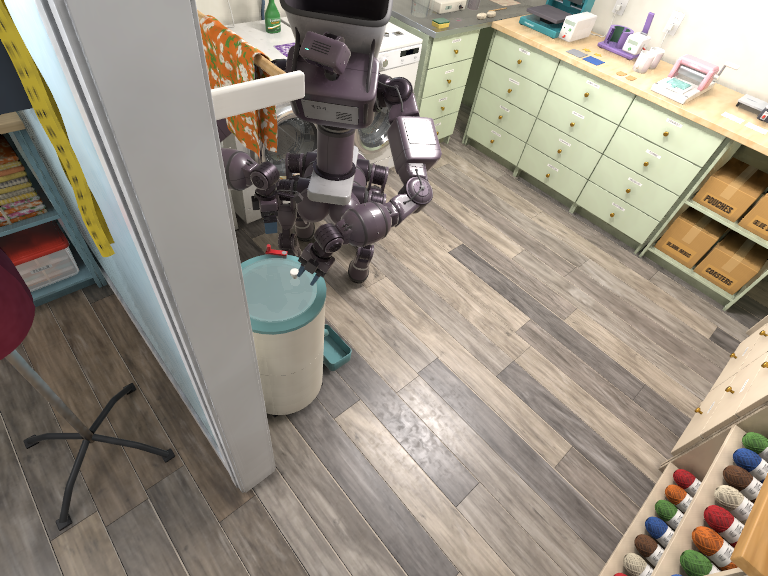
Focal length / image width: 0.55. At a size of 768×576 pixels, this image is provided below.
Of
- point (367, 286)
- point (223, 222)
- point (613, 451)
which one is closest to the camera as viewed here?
point (223, 222)

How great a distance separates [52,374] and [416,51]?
2449 mm

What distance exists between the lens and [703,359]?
230.4 centimetres

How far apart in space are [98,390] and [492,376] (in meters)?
1.711

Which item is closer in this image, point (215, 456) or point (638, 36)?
point (215, 456)

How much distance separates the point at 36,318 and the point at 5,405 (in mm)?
427

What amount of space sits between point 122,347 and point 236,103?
5.167 ft

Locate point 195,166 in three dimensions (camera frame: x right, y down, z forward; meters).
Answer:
(-0.273, -0.176, 0.629)

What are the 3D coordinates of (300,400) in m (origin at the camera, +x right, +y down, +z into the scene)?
(-0.337, 0.454, 1.752)

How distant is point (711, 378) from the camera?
2226 mm

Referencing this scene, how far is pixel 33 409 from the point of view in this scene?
1.700 m

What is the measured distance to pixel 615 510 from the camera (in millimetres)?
1728

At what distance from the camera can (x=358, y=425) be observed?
182.4cm

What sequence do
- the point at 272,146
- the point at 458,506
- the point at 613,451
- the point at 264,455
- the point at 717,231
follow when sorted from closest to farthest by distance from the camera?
the point at 272,146
the point at 264,455
the point at 458,506
the point at 613,451
the point at 717,231

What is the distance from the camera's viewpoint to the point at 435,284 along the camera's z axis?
2.416m

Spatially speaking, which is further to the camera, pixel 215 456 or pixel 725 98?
pixel 725 98

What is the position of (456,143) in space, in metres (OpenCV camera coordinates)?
(0.577, -1.151, 3.460)

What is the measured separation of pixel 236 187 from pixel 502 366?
146.0cm

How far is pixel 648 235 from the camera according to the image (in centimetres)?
268.3

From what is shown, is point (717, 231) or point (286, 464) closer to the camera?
point (286, 464)

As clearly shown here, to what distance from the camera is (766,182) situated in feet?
7.803

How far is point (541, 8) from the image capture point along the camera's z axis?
9.105 ft

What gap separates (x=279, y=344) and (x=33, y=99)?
97.6 centimetres
